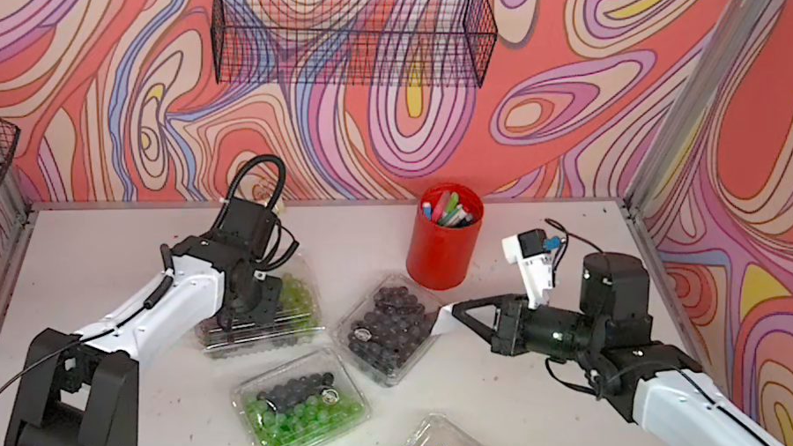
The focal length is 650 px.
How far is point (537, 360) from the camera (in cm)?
76.0
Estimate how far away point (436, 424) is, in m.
0.890
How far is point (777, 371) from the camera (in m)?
0.907
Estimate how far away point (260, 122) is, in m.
1.144
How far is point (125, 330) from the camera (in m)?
0.560
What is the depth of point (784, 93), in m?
0.865
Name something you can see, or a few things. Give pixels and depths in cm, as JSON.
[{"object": "red plastic cup", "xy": [446, 226], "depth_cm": 104.7}]
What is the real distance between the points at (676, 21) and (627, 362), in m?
0.646
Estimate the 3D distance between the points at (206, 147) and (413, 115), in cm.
37.3
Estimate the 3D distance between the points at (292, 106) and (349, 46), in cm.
14.7
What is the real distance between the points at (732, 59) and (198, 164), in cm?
88.6
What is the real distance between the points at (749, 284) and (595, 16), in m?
0.467
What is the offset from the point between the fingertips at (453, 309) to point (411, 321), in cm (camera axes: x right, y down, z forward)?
-2.6, 2.9, 16.3
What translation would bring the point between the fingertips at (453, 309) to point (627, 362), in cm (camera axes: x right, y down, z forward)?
12.0, 3.7, -20.4
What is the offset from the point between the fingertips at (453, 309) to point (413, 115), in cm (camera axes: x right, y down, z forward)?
0.2, -31.9, 29.8
